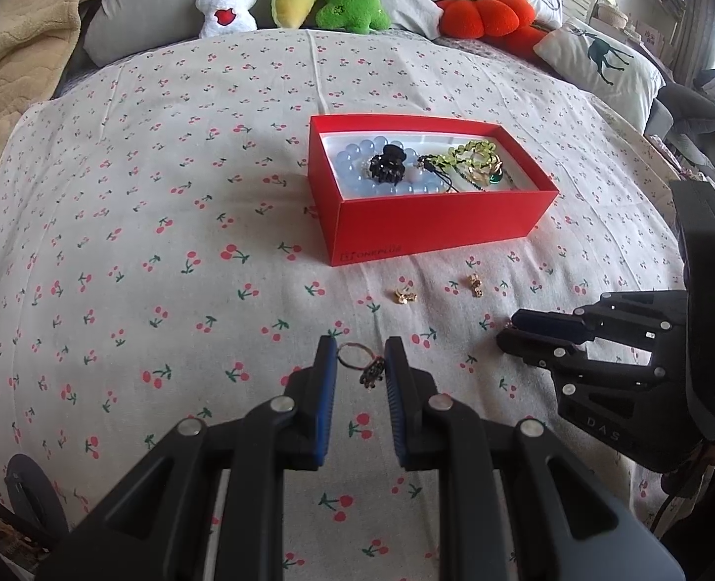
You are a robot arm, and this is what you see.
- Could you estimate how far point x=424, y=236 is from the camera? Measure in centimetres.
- ~19.3 cm
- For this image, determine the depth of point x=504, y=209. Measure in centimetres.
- ~19.0 cm
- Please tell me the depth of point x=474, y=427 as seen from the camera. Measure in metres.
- ~0.069 m
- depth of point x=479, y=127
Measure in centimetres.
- ~22.8 cm
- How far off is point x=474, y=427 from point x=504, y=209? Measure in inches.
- ~6.6 in
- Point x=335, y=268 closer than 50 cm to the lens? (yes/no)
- yes
